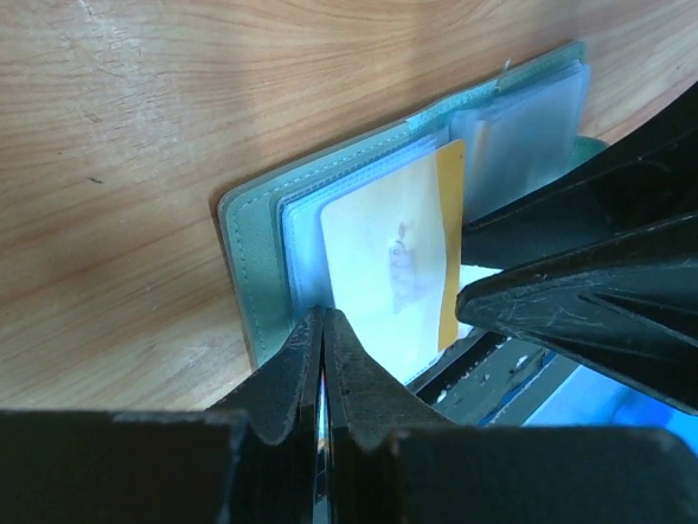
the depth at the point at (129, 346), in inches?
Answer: 4.6 inches
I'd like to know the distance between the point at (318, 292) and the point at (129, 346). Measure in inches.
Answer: 2.0 inches
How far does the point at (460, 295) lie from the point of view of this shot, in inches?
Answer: 6.3 inches
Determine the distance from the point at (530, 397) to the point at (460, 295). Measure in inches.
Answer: 9.3 inches
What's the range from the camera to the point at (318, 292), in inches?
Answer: 5.7 inches
